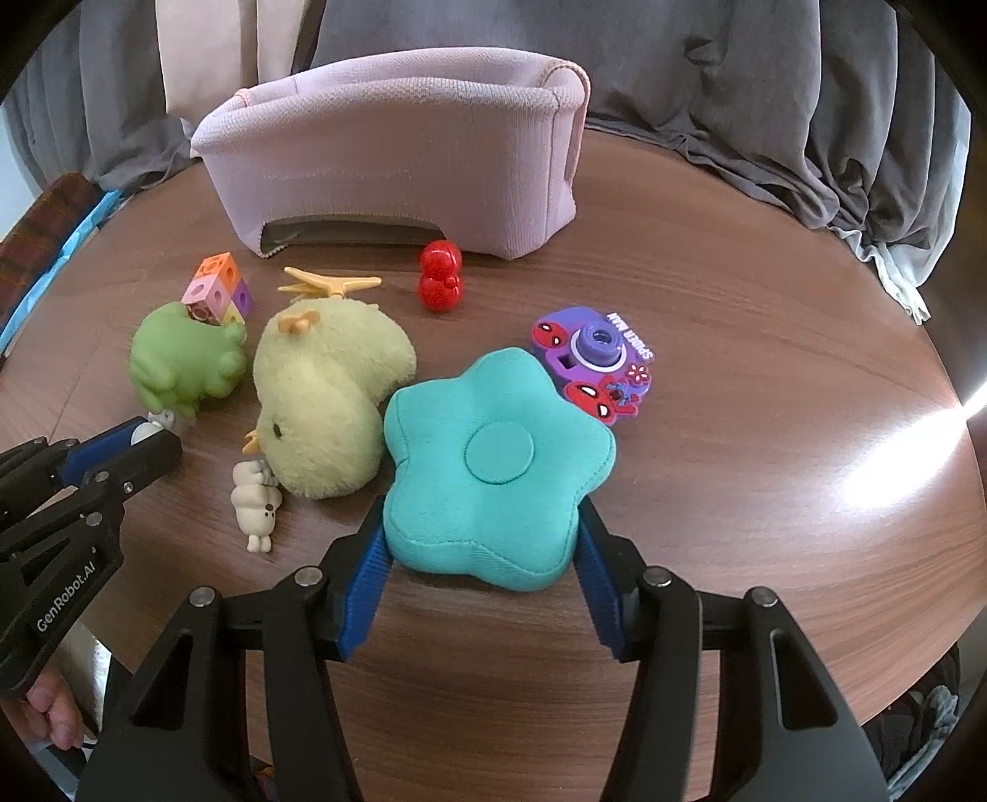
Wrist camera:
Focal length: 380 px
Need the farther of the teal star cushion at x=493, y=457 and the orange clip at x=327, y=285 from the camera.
The orange clip
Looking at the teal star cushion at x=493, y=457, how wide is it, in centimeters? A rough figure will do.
Around 7 centimeters
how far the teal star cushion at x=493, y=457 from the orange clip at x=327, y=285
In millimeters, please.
Around 101 millimeters
